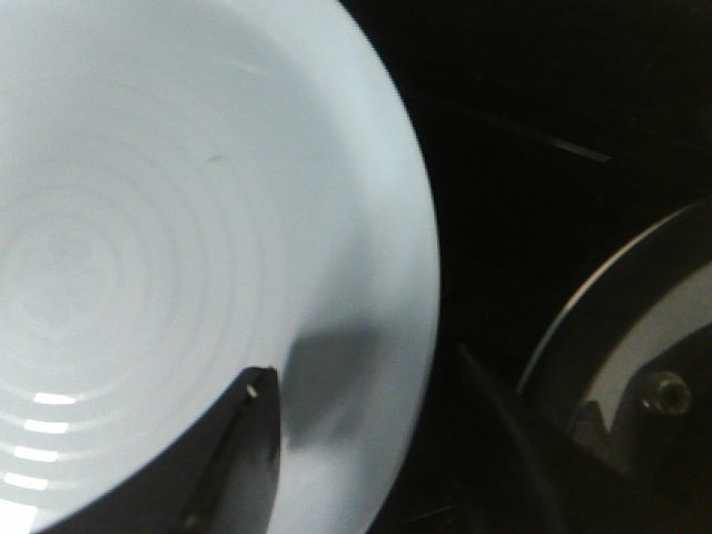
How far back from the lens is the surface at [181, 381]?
Estimated at 0.132 metres.

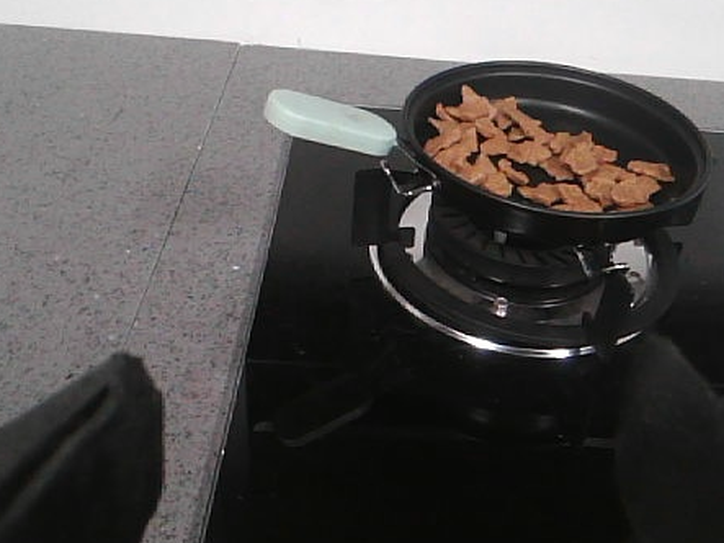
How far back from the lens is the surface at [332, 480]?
Estimated at 0.357 metres.

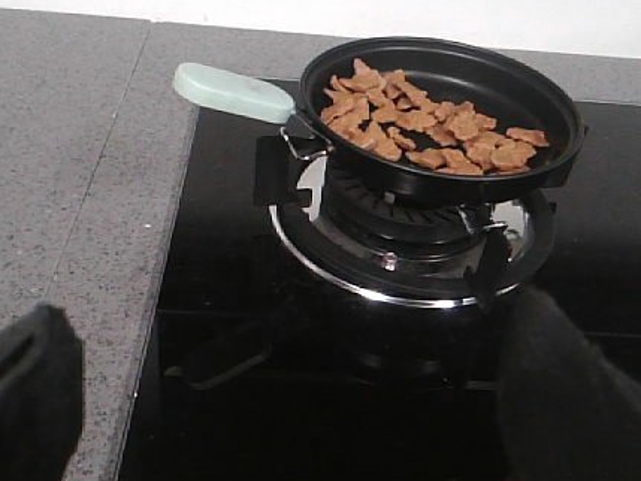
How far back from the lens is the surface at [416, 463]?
Estimated at 0.346 metres.

